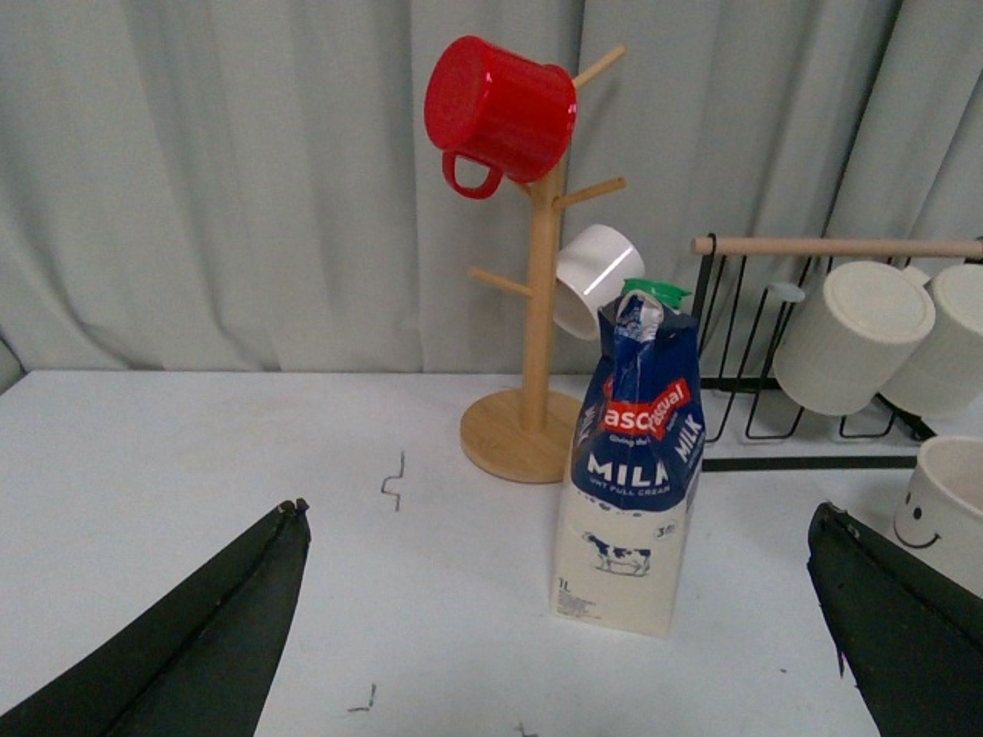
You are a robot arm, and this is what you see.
Query: Along the approach axis only, how far from the fingertips to the green cap, in mm? A rough figure will do.
Result: 204
Query: Looking at the gripper, is the green cap off to its left or its right?
Result: right
Query: Please estimate how far the cup at (x=499, y=111) lies ahead of the gripper tips along its pointing axis. Measure in mm. A rough figure will do.
Result: 301
Query: What lateral offset separates the cup at (x=499, y=111) from the gripper's fingertips, in mm? A rough figure will do.
Result: left by 3
